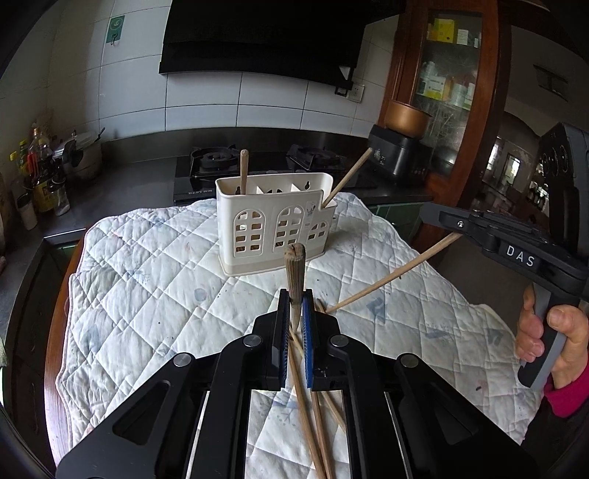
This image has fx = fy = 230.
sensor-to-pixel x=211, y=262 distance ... 36.7cm.
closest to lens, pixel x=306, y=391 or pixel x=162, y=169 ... Pixel x=306, y=391.
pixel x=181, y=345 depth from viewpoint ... 23.9cm.
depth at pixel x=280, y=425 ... 18.3cm.
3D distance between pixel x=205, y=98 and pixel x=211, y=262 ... 80.9cm.
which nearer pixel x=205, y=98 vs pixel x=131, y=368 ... Pixel x=131, y=368.
